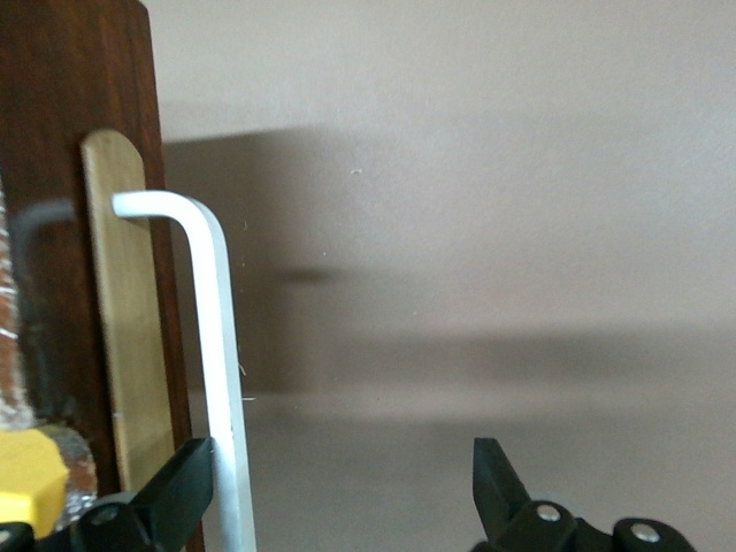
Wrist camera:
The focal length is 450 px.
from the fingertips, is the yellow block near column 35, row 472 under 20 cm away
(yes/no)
Yes
